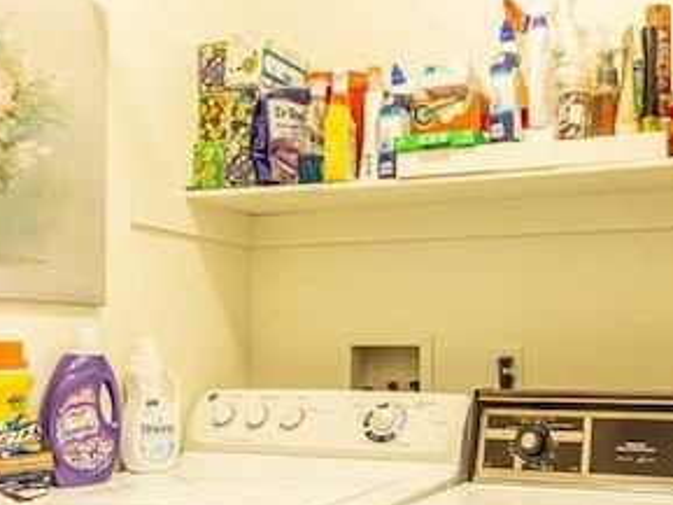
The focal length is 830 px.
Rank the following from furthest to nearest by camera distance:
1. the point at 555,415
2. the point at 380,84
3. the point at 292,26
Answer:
the point at 292,26, the point at 380,84, the point at 555,415

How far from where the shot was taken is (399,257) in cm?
209

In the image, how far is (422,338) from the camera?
2034 millimetres

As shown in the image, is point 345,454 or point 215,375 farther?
point 215,375

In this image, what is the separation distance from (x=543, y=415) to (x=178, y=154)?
109cm

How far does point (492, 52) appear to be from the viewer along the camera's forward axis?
1.99m

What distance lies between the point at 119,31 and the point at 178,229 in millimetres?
456

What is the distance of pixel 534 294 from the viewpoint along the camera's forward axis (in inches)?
75.2

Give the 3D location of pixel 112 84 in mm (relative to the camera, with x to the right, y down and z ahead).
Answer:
(-465, -358, 1893)

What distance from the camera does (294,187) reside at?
192 centimetres

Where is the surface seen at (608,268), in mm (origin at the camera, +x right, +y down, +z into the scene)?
(625, 37, 1826)

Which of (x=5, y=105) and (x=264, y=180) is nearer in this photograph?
(x=5, y=105)

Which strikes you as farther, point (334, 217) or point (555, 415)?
point (334, 217)

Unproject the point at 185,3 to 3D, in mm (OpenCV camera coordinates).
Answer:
(-356, -607, 2127)

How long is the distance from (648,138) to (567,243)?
398 mm

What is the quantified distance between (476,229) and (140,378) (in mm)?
817

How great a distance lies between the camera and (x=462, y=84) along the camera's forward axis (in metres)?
1.75

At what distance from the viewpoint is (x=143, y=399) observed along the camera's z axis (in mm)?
1785

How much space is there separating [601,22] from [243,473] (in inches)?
50.6

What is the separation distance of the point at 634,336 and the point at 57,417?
1.19 metres

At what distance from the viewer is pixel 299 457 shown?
1.80 m

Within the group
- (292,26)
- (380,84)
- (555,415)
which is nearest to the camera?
(555,415)

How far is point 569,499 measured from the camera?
1383 mm
